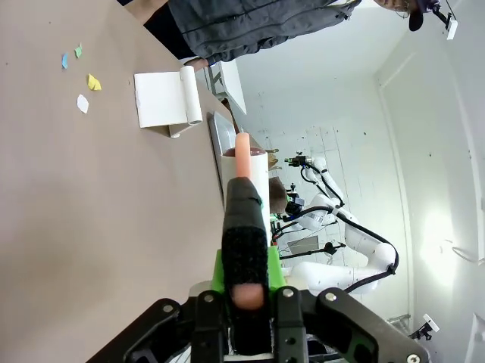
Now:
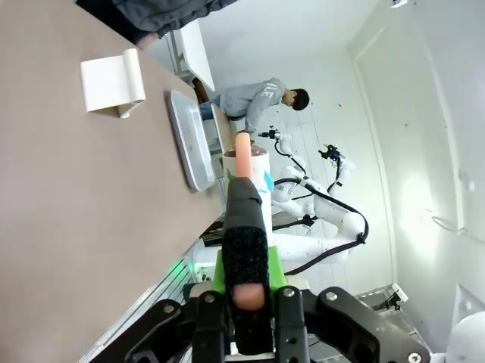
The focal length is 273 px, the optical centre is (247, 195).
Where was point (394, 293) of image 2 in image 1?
[425, 324]
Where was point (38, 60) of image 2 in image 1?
[94, 65]
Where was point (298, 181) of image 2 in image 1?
[330, 210]
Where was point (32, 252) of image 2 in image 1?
[85, 275]
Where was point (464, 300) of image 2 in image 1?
[481, 330]
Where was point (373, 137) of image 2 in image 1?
[397, 166]
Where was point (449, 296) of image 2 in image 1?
[466, 327]
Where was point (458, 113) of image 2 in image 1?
[482, 143]
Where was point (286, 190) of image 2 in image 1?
[317, 218]
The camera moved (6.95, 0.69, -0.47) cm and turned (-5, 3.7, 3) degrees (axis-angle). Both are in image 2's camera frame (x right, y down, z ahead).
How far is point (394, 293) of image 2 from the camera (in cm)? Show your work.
Match in image 1: (425, 324)
Lens distortion: too large to triangulate
Depth by eye ≈ 64.2 cm
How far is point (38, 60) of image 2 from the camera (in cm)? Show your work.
Match in image 1: (94, 65)
Lens distortion: too large to triangulate
Depth by eye ≈ 28.8 cm
